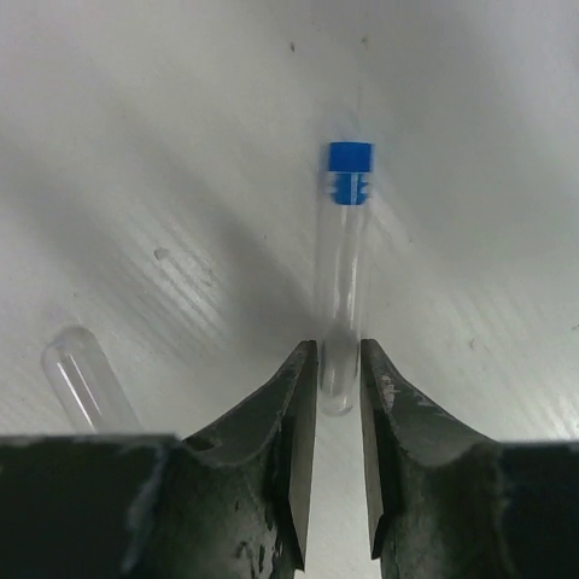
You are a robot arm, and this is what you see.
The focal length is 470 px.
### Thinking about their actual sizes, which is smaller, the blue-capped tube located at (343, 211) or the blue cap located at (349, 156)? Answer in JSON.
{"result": "blue cap"}

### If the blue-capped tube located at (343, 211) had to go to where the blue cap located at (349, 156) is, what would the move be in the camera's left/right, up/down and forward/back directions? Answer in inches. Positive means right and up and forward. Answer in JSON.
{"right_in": 0.1, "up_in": 0.6, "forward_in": -0.2}

